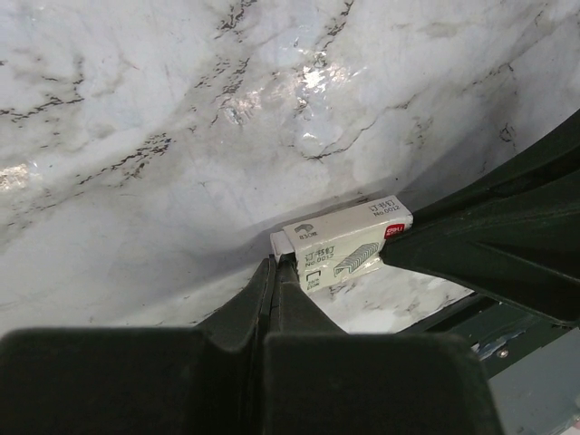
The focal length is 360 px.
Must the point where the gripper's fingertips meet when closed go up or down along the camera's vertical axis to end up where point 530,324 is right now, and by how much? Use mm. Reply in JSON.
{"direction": "down", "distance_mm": 79}

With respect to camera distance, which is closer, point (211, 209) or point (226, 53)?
point (226, 53)

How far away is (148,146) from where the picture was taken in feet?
0.375

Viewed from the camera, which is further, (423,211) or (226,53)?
(423,211)

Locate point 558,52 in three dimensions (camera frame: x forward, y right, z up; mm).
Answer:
(170, 129, 82)

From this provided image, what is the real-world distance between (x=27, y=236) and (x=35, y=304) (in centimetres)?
2.8

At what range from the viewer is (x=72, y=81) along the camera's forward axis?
9.7 cm

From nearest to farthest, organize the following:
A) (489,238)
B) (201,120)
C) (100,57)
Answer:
(100,57) → (201,120) → (489,238)

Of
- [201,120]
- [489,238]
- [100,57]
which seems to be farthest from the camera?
[489,238]

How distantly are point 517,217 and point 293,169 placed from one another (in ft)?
0.276

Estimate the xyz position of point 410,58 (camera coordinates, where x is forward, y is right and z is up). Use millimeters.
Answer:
(138, 46, 64)

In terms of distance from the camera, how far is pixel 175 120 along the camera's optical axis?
11.4 centimetres

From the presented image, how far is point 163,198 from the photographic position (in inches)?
4.93

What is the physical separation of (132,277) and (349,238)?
8.7cm

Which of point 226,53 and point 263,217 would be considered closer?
point 226,53

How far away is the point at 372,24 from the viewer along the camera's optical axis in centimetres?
12.5

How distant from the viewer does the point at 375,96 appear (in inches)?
5.53

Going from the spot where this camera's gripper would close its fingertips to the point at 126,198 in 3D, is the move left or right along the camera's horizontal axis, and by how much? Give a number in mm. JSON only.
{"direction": "left", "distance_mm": 50}

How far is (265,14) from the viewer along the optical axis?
0.358 feet

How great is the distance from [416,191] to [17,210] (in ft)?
0.535

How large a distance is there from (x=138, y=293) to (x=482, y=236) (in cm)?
13.7

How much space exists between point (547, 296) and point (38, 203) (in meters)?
0.194

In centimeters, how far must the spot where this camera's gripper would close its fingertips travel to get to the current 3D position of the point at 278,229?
1.6

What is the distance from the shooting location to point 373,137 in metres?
0.150

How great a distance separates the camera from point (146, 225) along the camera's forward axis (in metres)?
0.128

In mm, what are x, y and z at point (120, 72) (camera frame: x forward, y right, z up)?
(101, -49, 43)

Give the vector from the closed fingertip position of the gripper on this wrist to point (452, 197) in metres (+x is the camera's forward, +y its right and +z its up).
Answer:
(0.001, 0.074, 0.029)
